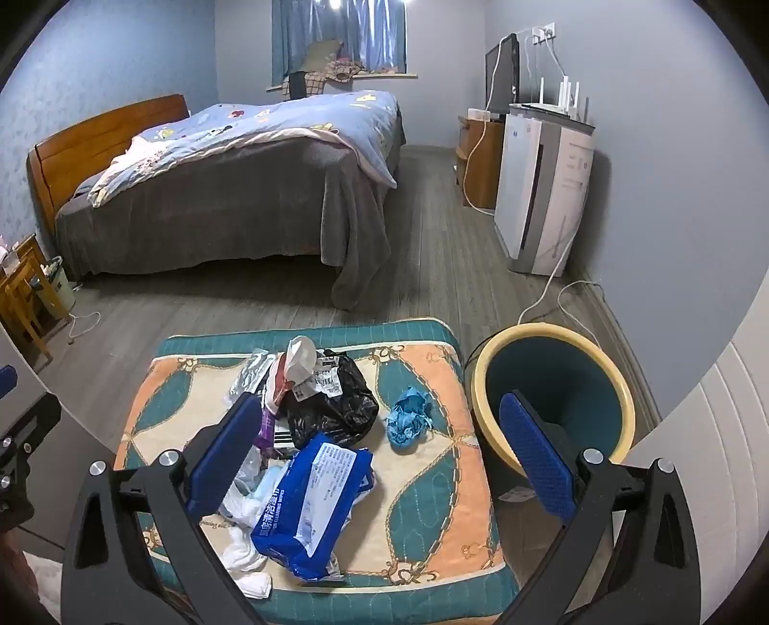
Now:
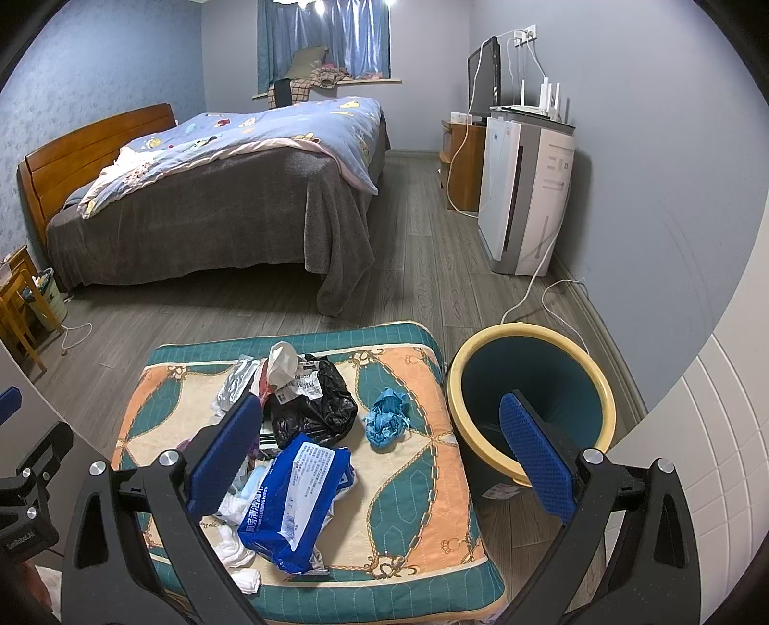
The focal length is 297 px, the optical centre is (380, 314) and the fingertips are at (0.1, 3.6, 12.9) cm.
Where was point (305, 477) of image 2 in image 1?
[324, 479]
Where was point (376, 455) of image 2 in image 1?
[397, 456]
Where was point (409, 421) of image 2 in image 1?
[431, 422]
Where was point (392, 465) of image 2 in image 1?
[413, 466]
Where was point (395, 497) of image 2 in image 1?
[416, 500]
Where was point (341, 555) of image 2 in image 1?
[358, 559]
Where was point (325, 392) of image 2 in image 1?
[344, 389]
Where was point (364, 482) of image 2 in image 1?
[384, 484]
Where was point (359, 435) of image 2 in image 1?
[379, 435]
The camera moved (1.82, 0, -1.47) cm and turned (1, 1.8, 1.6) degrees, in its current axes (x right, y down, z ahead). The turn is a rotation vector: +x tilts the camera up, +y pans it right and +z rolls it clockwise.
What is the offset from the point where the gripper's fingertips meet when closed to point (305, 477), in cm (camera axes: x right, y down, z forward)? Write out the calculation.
Match in image 1: (324, 479)
Lens distortion: too large to triangulate
Estimated depth ≈ 24.4 cm
Right of the camera ≈ -7.2 cm
Down from the camera ≈ 15.5 cm
Offset = (right, down, depth) - fingertips = (-7.2, 15.5, 24.4) - (0.1, 3.6, 12.9) = (-7.3, 11.9, 11.5) cm
Between the fingers? no
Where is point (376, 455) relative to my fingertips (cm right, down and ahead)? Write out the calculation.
Match in image 1: (397, 456)
Lens distortion: too large to triangulate
Estimated depth ≈ 32.2 cm
Right of the camera ≈ -0.5 cm
Down from the camera ≈ 16.6 cm
Offset = (right, down, depth) - fingertips = (-0.5, 16.6, 32.2) - (0.1, 3.6, 12.9) = (-0.6, 13.0, 19.3) cm
Between the fingers? no
